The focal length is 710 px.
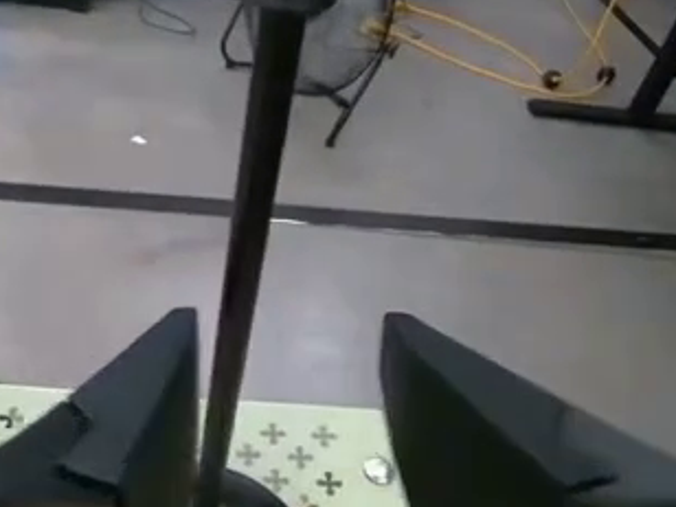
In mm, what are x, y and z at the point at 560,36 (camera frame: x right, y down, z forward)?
(896, -894, 3047)

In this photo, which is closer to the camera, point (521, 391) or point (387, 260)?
point (521, 391)

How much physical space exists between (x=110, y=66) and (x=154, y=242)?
33.19 inches

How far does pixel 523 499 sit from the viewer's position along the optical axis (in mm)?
70

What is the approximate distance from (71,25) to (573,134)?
174.2 centimetres

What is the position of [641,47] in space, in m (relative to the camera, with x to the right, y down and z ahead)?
(1.226, -0.850, 3.094)

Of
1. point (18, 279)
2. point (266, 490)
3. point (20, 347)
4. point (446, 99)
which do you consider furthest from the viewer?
point (446, 99)

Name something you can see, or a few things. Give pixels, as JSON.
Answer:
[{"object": "candle stick holder", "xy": [246, 271]}]

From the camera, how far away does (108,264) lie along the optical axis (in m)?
1.585

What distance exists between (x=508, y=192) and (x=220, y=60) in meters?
1.031

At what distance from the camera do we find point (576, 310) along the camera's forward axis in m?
1.828

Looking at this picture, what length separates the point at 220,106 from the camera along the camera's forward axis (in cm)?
216.1

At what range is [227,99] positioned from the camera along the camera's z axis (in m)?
2.201

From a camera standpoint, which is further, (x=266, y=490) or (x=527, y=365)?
(x=527, y=365)

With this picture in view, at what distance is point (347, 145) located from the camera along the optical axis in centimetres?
215.5

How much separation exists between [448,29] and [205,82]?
3.747ft

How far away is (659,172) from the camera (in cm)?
239.9

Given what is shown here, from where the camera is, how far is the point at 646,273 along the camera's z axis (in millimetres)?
1999
